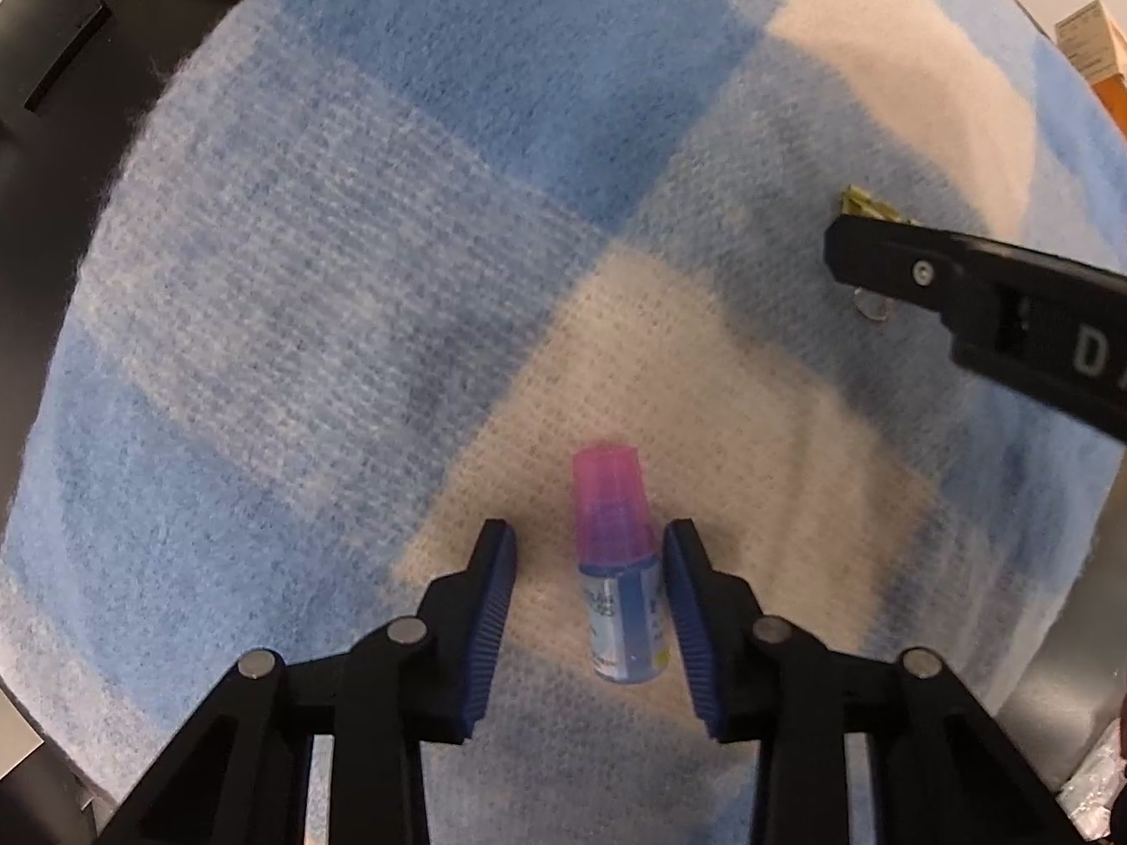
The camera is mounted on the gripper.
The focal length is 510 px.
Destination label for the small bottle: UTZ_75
How wide is the pink cap near (x=611, y=500), so I know how far to open the claw? Answer in a sentence.
=> Measured across, the pink cap near (x=611, y=500) comes to 1.6 cm.
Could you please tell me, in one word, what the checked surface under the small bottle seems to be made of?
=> Fabric
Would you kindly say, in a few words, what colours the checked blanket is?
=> Blue, cream and greyish blue
How far is the pink cap near (x=611, y=500) from where the picture was taken? Answer in a sentence.
=> From where the picture was taken, the pink cap near (x=611, y=500) is about 11.2 cm away.
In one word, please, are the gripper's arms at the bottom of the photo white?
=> Black
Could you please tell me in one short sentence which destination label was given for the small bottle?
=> The destination label for the small bottle is UTZ_75.
